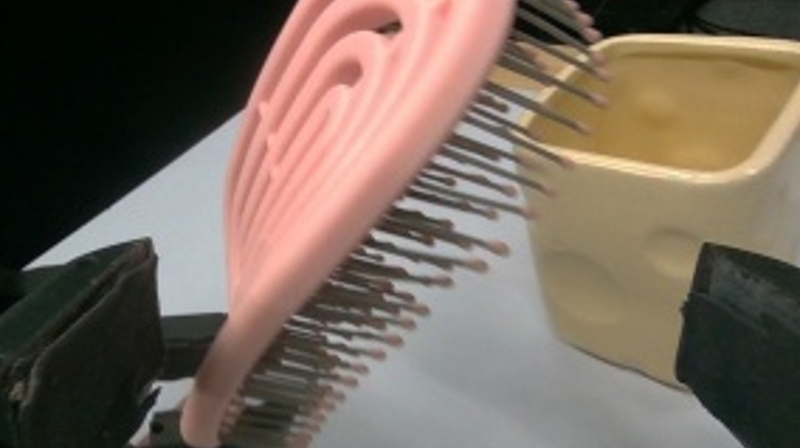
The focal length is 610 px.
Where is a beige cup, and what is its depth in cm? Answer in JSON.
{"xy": [733, 181], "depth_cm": 17.0}
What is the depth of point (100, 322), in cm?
7.4
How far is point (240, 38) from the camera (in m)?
1.254
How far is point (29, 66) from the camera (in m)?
1.007
